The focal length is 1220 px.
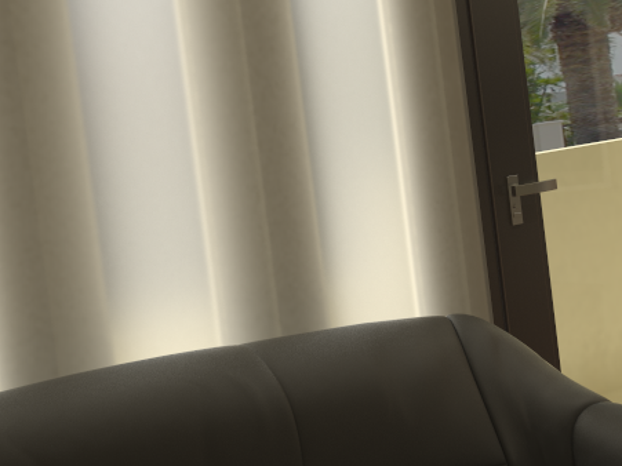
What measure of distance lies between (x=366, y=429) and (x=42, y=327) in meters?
0.69

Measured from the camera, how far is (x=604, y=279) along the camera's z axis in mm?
3506

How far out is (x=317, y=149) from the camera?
288cm

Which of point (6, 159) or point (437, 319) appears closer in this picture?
point (6, 159)

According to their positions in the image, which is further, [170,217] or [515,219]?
[515,219]

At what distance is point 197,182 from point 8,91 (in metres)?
0.47

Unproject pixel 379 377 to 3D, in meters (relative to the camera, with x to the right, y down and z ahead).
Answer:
(0.14, 0.29, 2.52)

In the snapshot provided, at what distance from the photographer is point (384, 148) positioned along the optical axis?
2990 millimetres

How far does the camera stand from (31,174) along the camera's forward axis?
8.19 feet

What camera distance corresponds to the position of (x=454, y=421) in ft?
8.48

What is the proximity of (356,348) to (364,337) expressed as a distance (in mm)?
57

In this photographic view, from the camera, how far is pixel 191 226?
2.70 meters

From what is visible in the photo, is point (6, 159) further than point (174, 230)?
No

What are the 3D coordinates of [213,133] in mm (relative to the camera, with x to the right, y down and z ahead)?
(-220, -225, 2730)

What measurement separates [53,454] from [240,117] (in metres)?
0.95

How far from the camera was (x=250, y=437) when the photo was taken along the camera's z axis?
2.32 m

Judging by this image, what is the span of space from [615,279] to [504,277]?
1.47ft

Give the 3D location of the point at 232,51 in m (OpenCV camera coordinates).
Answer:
(-0.18, -0.41, 2.76)

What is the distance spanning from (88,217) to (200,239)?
0.89ft

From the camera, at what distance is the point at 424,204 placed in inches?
120

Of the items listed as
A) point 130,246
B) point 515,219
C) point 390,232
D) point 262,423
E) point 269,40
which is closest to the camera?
point 262,423

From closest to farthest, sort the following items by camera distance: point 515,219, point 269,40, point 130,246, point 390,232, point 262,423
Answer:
point 262,423, point 130,246, point 269,40, point 390,232, point 515,219

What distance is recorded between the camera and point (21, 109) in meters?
2.48
